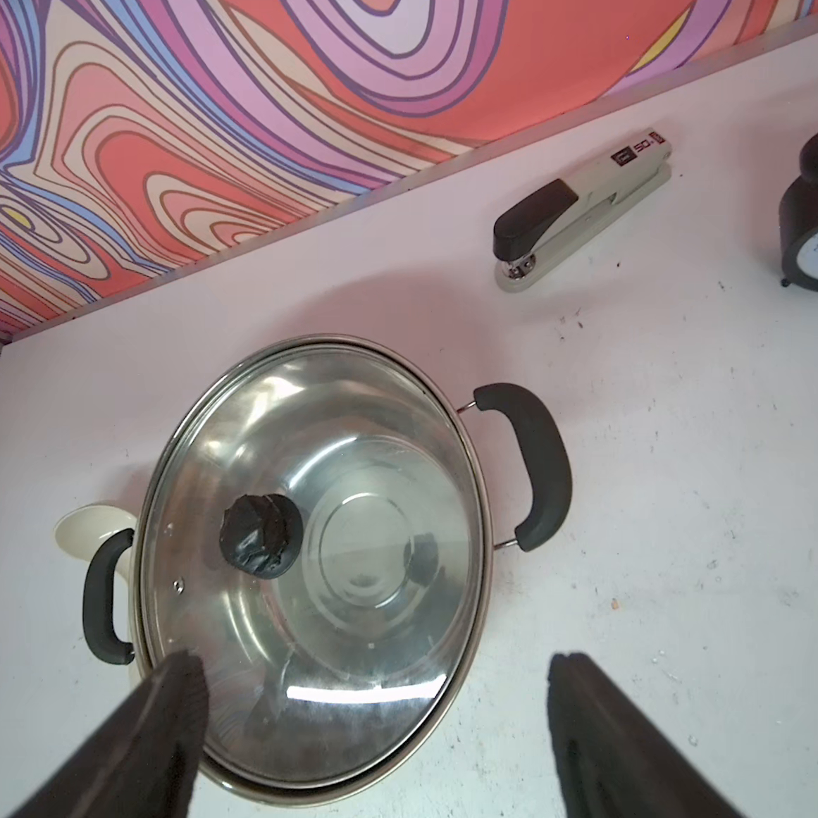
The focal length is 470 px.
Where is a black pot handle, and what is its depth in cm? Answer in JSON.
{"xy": [509, 399], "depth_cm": 26.4}
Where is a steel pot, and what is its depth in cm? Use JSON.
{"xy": [339, 442], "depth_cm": 41.7}
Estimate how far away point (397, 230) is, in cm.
49.5
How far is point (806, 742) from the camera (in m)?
0.263
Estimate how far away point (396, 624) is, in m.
0.371
